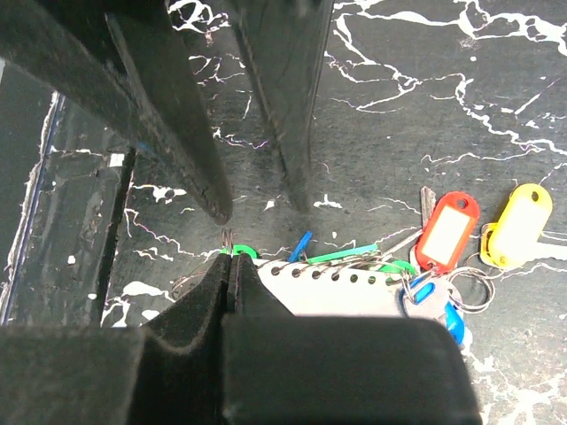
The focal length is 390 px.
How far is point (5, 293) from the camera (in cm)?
25.9
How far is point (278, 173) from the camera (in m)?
0.241
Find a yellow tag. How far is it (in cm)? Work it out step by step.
Position in the image: (524, 219)
Edge pixels: (500, 267), (542, 188)
Apparent size = √((542 − 500)² + (267 − 188)²) = 89 px
Physical size ≈ 4.8 cm
Depth = focal length × physical size / apparent size = 390 × 4.8 / 89 = 21.0 cm
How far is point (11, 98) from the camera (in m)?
0.293
